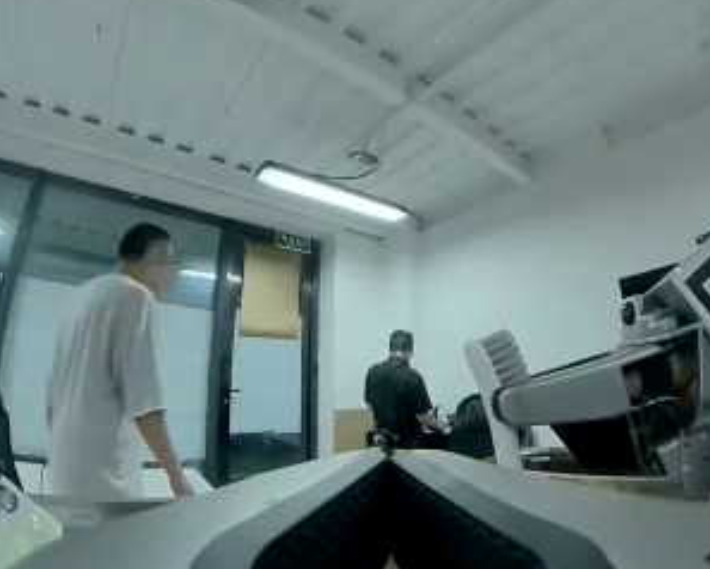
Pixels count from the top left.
Guess how far the point at (402, 99) is from the lens. Roughly is fine. Tell me briefly. -> 6 ft or so.
Order the point at (455, 240) and the point at (701, 266) by distance to the camera: which is closest? Tell me briefly. -> That's the point at (701, 266).
What depth would a depth sensor at the camera report for the point at (108, 168)? Roughly is fine. Tell me briefly. -> The point at (108, 168) sits about 8 ft away.
Let me know the depth of the point at (247, 388). Roughly is fine. Tell me briefly. -> 10 ft.
Find the distance between the point at (199, 51) and the camera. Roughly is fine. Tell me briefly. -> 6 ft from the camera.
